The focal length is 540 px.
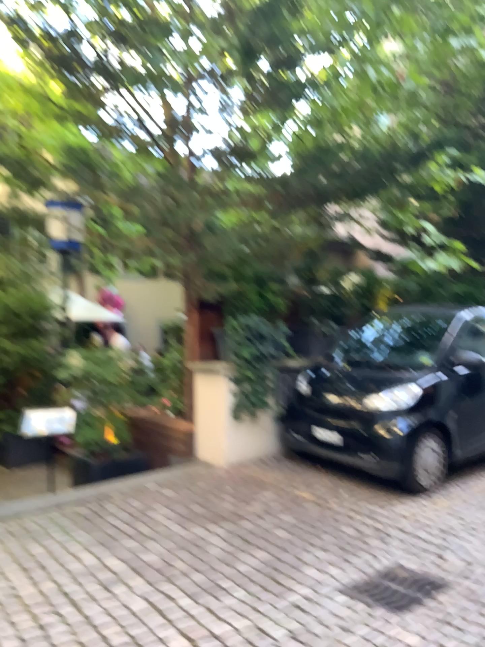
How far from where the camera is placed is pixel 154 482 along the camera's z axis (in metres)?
4.25

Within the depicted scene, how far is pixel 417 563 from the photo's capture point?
3.21 m

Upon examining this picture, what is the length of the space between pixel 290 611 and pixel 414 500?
180cm

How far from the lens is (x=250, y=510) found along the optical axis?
393 centimetres

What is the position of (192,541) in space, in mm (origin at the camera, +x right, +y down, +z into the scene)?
(-316, 1432, 3475)

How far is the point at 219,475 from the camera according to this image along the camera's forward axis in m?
4.47

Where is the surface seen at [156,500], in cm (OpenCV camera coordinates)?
(-63, 136, 402)

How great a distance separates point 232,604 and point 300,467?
2118mm

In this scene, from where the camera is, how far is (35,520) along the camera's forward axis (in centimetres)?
376

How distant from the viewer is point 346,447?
14.7ft

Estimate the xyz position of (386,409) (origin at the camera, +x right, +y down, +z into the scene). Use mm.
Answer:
(1162, 745, 4363)

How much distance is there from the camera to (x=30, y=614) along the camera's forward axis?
8.29 ft

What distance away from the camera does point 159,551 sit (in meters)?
3.31

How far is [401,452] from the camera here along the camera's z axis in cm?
422

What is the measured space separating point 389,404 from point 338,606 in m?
1.96
